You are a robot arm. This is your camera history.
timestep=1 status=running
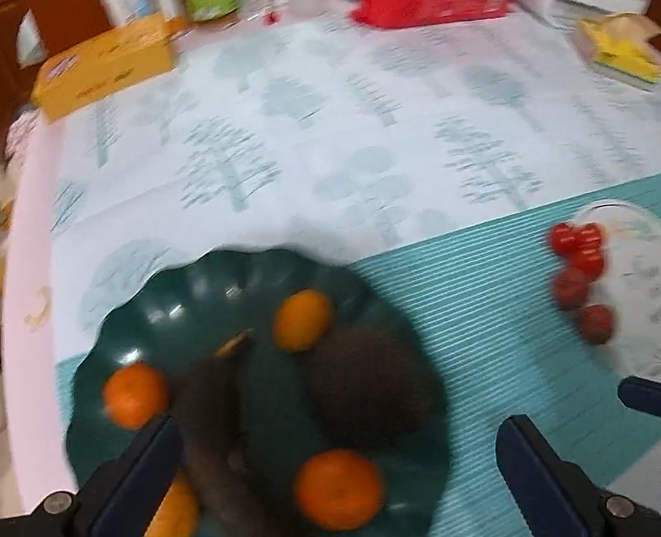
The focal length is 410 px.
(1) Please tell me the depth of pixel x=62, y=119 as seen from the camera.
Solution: 15.8 in
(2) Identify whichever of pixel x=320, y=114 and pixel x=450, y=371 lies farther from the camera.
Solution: Pixel x=320, y=114
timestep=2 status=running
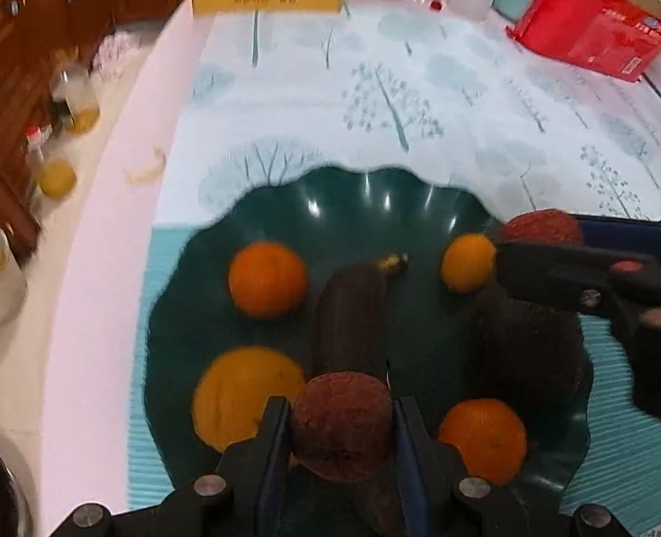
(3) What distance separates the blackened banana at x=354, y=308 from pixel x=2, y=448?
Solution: 43.6 in
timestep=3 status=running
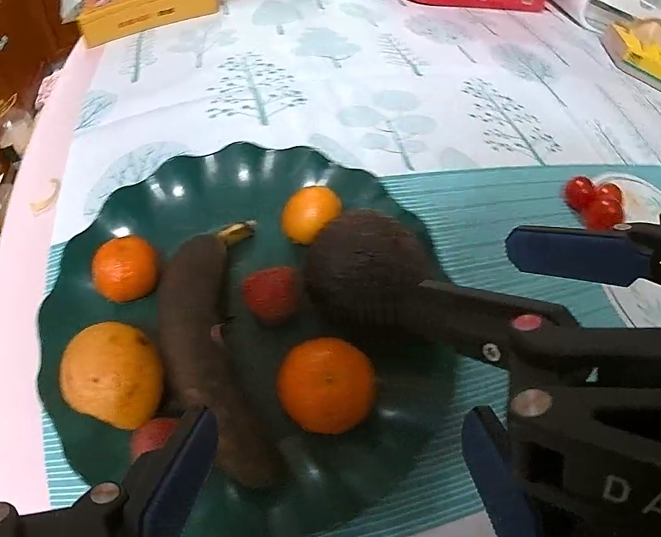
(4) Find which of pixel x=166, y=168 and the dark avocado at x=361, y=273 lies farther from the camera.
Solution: Pixel x=166, y=168
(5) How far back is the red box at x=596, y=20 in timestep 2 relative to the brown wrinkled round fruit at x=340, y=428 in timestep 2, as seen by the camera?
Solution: 11.0 in
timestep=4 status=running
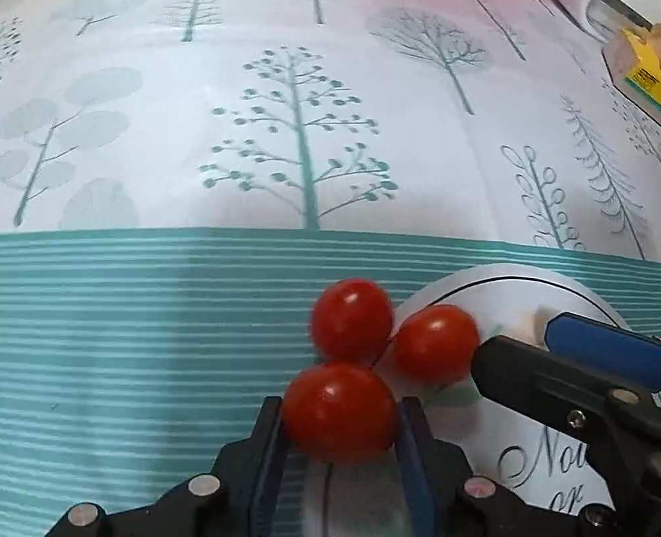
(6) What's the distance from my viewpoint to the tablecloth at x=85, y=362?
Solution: 4.6 in
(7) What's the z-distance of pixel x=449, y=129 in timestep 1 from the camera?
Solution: 14.8 in
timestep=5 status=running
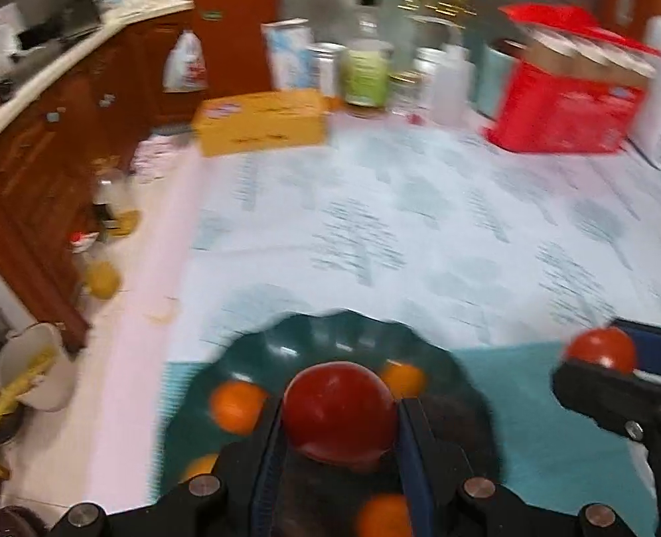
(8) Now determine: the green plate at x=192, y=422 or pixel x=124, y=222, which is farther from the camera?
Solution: Pixel x=124, y=222
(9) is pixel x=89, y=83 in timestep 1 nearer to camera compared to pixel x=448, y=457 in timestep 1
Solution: No
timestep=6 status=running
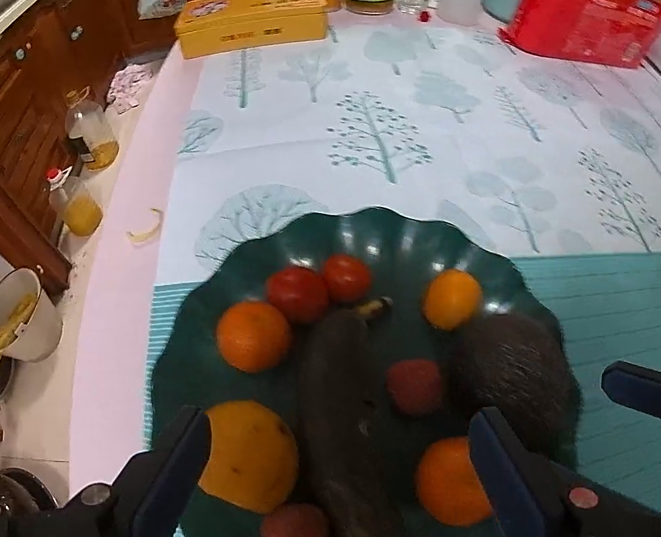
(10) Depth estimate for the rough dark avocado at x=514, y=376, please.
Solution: 6.8 in
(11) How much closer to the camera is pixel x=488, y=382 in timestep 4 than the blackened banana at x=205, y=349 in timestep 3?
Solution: 2.8 in
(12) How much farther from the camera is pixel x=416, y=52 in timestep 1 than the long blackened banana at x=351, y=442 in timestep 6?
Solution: 10.8 in
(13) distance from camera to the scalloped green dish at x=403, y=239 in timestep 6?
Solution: 10.1 in
